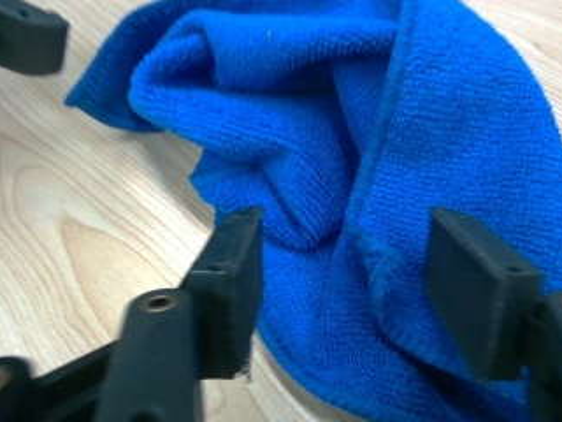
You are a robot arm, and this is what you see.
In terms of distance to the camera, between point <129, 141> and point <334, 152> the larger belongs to point <129, 141>.
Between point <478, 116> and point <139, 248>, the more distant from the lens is point <139, 248>.
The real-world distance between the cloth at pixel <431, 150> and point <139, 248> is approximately 11 centimetres.
